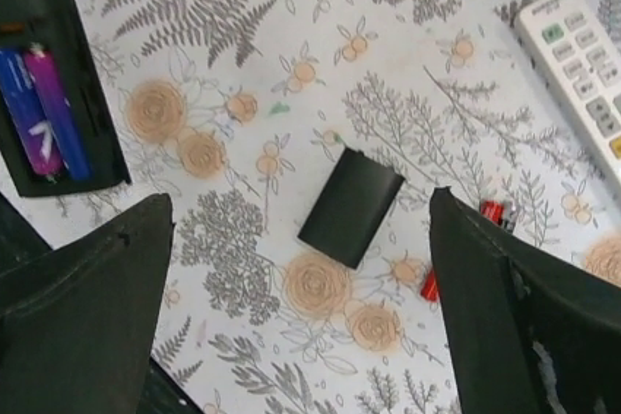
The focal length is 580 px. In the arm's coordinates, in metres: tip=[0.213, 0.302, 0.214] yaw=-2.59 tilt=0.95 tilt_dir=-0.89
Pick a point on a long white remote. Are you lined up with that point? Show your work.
Long white remote: pixel (586, 72)
Going straight down, the gripper lands at: (362, 188)
Gap right in the picture ≈ 0.121 m
Gap up in the picture ≈ 0.062 m
Picture right, in the arm's axes = (cos(yaw), sin(yaw)) = (cos(-2.59), sin(-2.59)) = (-0.852, -0.524)
Picture up, in the arm's axes = (-sin(yaw), cos(yaw)) = (0.524, -0.852)
Move = gap right * picture right + gap up * picture up = 0.121 * (-0.852, -0.524) + 0.062 * (0.524, -0.852) = (-0.071, -0.116) m
Target = tip + move = (0.213, 0.302) + (-0.071, -0.116) = (0.142, 0.186) m
Length of the move = sqrt((-0.071)^2 + (-0.116)^2) = 0.136 m
Lined up (within 0.02 m)? 0.136 >= 0.02, so no
